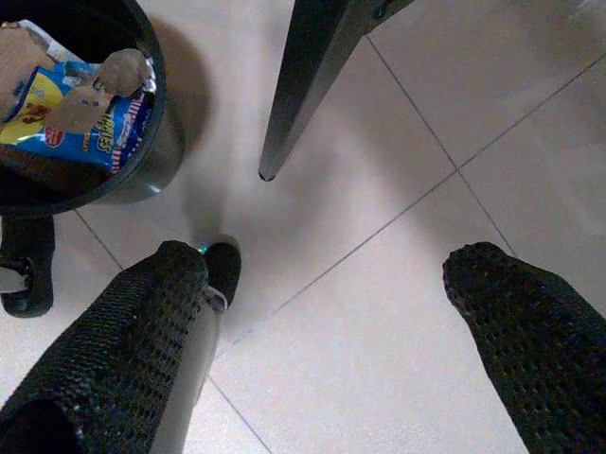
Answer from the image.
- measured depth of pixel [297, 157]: 598 millimeters
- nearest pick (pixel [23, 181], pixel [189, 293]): pixel [189, 293]
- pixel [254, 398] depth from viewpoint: 603 millimeters
